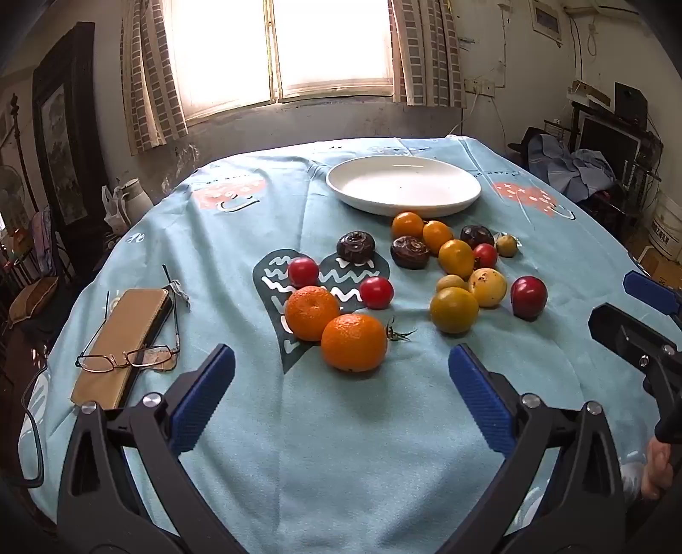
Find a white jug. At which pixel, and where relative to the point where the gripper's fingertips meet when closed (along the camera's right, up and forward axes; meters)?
(134, 198), offset (-0.827, 0.323, 0.648)

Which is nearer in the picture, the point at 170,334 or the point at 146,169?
the point at 170,334

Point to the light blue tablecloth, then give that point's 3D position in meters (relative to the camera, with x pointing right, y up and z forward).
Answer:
[341,426], at (0.000, -0.102, 0.149)

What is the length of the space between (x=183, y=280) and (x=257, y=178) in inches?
12.06

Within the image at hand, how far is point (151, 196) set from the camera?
3.724ft

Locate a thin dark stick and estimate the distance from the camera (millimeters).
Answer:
(166, 273), 274 millimeters

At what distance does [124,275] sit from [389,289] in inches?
13.93

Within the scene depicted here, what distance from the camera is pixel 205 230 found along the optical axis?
344mm

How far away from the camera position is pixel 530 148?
88.8 cm

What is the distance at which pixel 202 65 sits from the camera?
877mm

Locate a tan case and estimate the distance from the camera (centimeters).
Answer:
(122, 341), 19.0 centimeters

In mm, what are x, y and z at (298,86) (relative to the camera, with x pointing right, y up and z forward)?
(-201, 856, 988)

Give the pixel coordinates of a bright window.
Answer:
(277, 47)

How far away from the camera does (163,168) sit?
1.097 metres

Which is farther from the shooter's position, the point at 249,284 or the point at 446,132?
the point at 446,132

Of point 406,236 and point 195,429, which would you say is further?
point 406,236

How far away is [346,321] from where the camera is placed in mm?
172

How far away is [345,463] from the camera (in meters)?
0.128

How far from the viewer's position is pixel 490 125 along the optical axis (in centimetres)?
108.4

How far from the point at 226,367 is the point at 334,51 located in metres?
1.318

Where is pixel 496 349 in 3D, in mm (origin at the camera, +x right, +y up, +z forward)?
(126, -64, 180)

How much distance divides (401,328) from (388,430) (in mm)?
87
